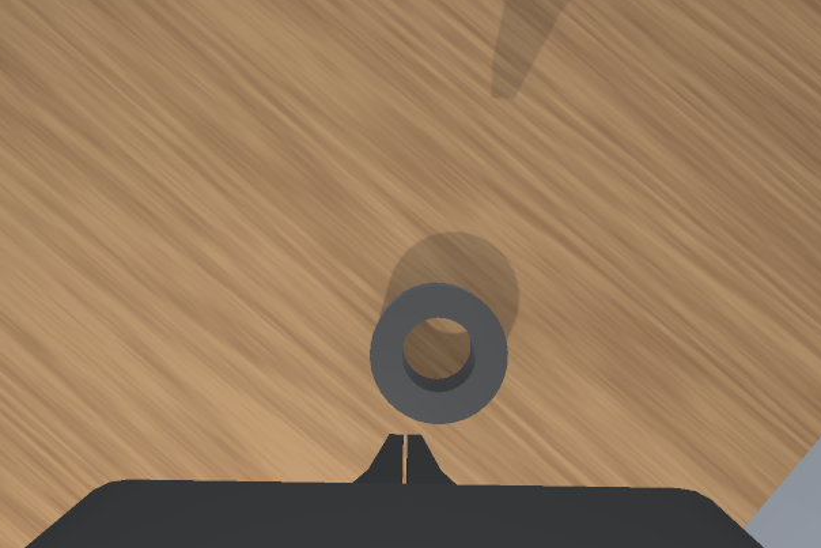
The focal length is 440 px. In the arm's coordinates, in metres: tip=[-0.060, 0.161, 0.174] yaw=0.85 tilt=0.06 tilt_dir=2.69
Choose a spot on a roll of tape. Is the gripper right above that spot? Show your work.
Roll of tape: pixel (451, 389)
Where the gripper would land: (409, 364)
Gap right in the picture ≈ 0.019 m
Gap up in the picture ≈ -0.006 m
Picture right, in the arm's axes = (cos(yaw), sin(yaw)) = (cos(0.85), sin(0.85)) = (0.660, 0.751)
Picture up, in the arm's axes = (-sin(yaw), cos(yaw)) = (-0.751, 0.660)
Move = gap right × picture right + gap up × picture up = 0.019 × (0.660, 0.751) + (-0.006) × (-0.751, 0.660) = (0.017, 0.010) m
New position = tip + move = (-0.060, 0.161) + (0.017, 0.010) = (-0.043, 0.171) m
Distance to move = √(0.017² + 0.010²) = 0.01972 m
Lined up (within 0.02 m)? 0.01972 < 0.02, so yes
